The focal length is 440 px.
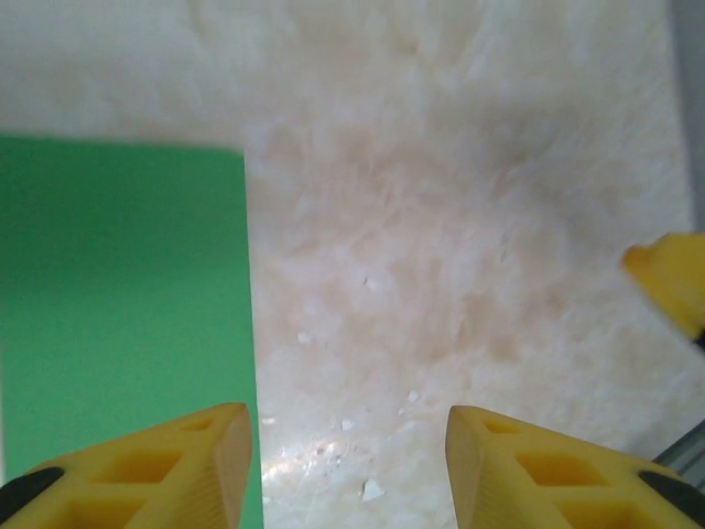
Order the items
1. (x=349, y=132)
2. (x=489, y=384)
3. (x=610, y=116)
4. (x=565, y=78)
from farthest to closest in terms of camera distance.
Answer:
(x=610, y=116)
(x=565, y=78)
(x=489, y=384)
(x=349, y=132)

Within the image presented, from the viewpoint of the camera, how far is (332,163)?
0.787ft

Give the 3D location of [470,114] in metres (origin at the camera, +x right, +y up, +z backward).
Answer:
(0.087, 0.107, -0.300)

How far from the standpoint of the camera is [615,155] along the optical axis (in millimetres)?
399

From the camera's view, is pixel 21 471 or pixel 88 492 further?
pixel 21 471

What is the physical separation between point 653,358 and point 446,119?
32.5 cm

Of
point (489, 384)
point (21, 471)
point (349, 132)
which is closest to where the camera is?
point (21, 471)

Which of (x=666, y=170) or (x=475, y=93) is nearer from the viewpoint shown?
(x=475, y=93)

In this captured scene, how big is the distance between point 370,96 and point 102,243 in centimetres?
16.6

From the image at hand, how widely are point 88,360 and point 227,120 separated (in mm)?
125

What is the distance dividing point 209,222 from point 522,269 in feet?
0.750

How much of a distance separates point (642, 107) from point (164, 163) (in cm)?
46.2

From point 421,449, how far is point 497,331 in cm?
9.8

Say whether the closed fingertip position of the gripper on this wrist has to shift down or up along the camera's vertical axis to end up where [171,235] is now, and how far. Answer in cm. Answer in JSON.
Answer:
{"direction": "up", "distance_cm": 4.9}

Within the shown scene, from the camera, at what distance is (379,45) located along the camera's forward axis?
0.858 feet

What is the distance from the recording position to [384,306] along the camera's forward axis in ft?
0.833

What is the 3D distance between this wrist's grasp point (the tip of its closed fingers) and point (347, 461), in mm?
159

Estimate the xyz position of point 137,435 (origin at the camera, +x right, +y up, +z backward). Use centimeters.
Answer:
(-3.6, -2.9, -7.5)

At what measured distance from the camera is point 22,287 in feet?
0.544

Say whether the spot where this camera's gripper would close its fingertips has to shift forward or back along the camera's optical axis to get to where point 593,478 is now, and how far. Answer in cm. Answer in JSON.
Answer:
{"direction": "back", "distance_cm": 2.9}

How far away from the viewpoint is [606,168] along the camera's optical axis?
1.278 feet

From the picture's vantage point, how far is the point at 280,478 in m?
0.216

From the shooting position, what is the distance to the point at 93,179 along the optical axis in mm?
180

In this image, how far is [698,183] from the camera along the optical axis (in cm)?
49.1

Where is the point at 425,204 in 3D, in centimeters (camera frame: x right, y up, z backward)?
(5.1, 4.0, -27.4)

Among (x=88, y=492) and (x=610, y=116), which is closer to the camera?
(x=88, y=492)

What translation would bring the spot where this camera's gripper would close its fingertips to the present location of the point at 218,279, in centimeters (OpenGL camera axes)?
(-6.1, 2.9, -11.1)
